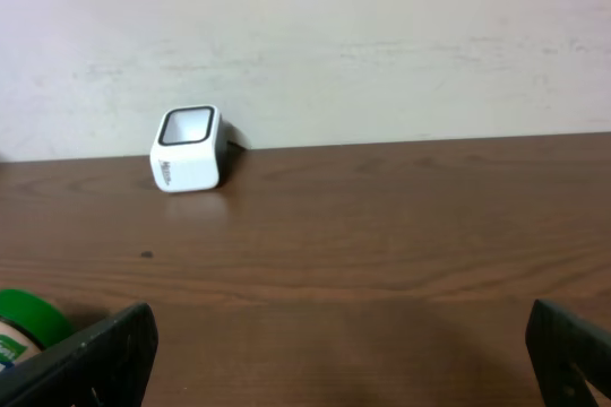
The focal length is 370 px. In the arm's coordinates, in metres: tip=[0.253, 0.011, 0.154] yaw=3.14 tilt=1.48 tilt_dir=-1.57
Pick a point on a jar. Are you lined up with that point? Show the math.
Jar: at (22, 323)
Where the gripper would land if it went straight down: below the picture
Gap right in the picture ≈ -0.226 m
Gap up in the picture ≈ 0.109 m
Picture right, in the arm's axes = (cos(yaw), sin(yaw)) = (cos(3.14), sin(3.14)) = (-1.000, 0.002)
Picture up, in the arm's axes = (-sin(yaw), cos(yaw)) = (-0.002, -1.000)
Move = gap right × picture right + gap up × picture up = -0.226 × (-1.000, 0.002) + 0.109 × (-0.002, -1.000) = (0.226, -0.109) m
Target = tip + move = (0.253, 0.011) + (0.226, -0.109) = (0.479, -0.098) m
Length of the move = √(0.226² + (-0.109)²) = 0.251 m
Lined up (within 0.02 m)? 0.251 ≥ 0.02, so no
